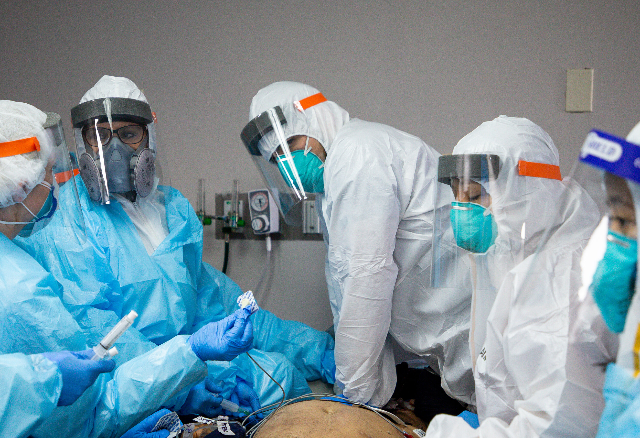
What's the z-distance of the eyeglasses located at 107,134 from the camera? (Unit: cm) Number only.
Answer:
146
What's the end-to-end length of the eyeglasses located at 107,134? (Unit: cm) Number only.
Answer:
16
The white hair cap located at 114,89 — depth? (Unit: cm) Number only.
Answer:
154
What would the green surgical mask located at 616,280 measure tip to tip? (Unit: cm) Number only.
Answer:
12
